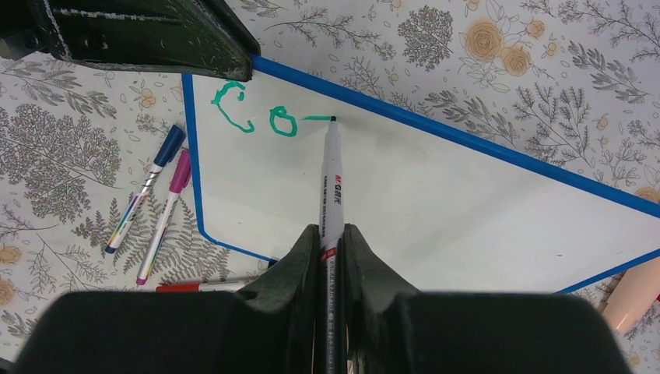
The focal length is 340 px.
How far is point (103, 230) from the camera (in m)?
0.332
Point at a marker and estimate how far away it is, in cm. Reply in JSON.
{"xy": [175, 138], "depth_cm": 32.0}
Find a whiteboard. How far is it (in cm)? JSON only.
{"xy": [475, 224], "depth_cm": 22.2}
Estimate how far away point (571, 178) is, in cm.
17.5
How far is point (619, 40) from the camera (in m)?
0.354
